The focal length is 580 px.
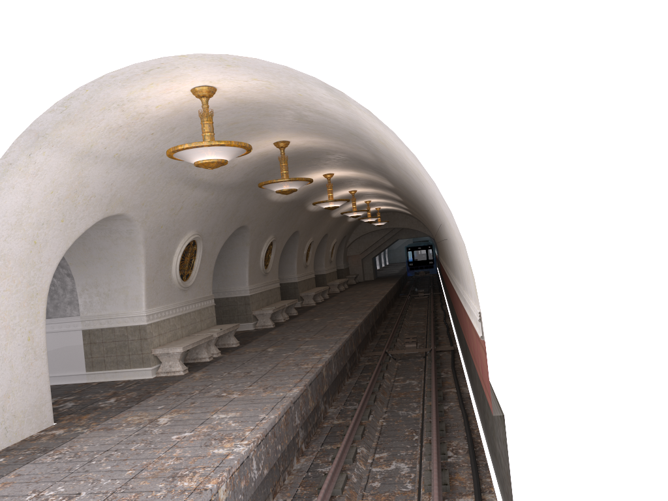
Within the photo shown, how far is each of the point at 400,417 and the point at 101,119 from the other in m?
6.98

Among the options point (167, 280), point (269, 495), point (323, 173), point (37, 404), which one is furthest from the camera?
point (323, 173)

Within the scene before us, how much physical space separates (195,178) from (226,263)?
6319 millimetres

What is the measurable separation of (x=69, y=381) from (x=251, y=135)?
5.72 m

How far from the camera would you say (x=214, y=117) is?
8.12 metres

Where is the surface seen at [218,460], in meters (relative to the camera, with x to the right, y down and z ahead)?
(-1.14, 2.06, 5.68)

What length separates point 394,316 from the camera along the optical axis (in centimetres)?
2463

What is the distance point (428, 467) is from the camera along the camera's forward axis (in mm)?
7614

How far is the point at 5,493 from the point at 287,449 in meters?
3.52

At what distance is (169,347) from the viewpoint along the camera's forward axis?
10.6 metres

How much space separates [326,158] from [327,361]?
4.60m

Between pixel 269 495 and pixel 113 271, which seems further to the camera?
pixel 113 271

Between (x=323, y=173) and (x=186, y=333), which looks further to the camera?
(x=323, y=173)

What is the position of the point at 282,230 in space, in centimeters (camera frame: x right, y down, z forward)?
(-166, -65, 1881)

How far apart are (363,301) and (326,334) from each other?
7.98 metres

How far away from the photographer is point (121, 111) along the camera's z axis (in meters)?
6.80

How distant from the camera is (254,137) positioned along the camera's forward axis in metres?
9.80

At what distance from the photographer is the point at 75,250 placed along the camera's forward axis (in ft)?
33.7

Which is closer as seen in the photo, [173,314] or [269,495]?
[269,495]

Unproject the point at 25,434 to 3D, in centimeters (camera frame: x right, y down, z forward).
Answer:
(-385, 229, 721)

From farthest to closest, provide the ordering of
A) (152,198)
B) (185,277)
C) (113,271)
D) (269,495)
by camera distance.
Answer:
(185,277) → (113,271) → (152,198) → (269,495)

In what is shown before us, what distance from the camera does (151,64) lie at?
5887 millimetres

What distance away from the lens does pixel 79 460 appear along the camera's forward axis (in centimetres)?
610
